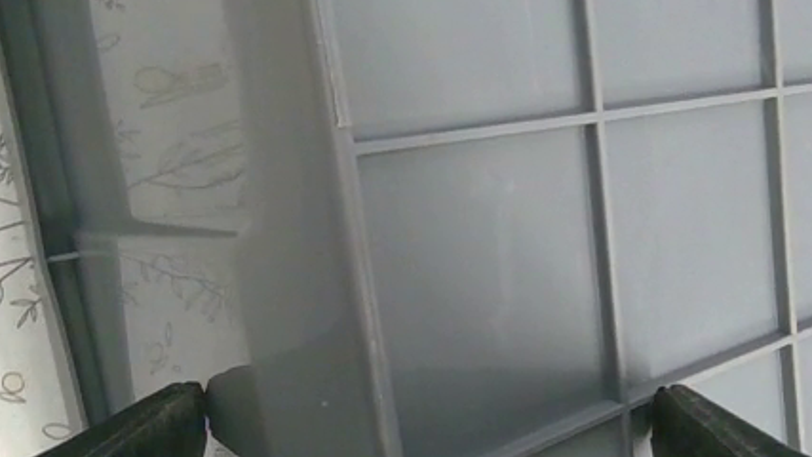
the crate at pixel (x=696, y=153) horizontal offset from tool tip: 1.9 in right
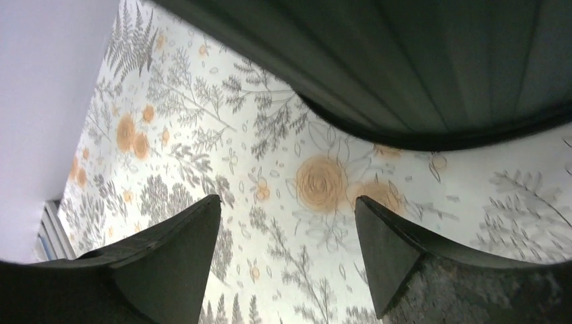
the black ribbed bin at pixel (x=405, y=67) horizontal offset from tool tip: 1.3 in right
